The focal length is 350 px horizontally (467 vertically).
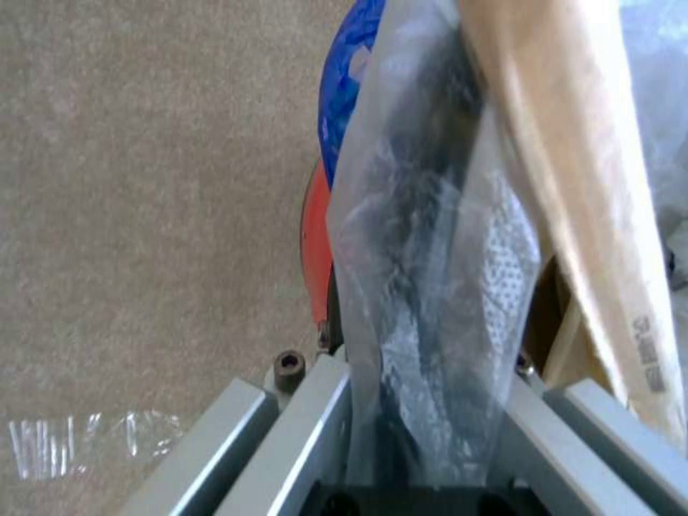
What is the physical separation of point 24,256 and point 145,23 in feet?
0.748

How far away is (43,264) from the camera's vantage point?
0.342 metres

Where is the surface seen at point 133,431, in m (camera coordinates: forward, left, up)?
(0.358, 0.216, -0.134)

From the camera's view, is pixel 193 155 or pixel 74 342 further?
pixel 193 155

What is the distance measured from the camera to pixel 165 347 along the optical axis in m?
0.377

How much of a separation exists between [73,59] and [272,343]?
31.5 cm

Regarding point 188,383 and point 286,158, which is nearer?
point 188,383

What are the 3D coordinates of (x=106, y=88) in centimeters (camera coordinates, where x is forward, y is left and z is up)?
(38.0, 25.9, 13.9)

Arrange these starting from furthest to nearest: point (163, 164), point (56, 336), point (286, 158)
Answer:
point (286, 158) > point (163, 164) > point (56, 336)

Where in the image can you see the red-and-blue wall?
[326, 179]

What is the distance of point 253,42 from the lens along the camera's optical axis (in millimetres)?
453

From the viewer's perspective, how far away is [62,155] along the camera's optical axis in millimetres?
358

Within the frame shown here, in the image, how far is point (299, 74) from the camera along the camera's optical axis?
0.474 m

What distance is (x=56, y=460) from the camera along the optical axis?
1.086ft

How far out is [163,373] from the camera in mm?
374

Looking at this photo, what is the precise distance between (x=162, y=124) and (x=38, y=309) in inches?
7.37

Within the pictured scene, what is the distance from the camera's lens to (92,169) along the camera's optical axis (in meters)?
0.367

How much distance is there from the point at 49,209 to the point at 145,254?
92 mm
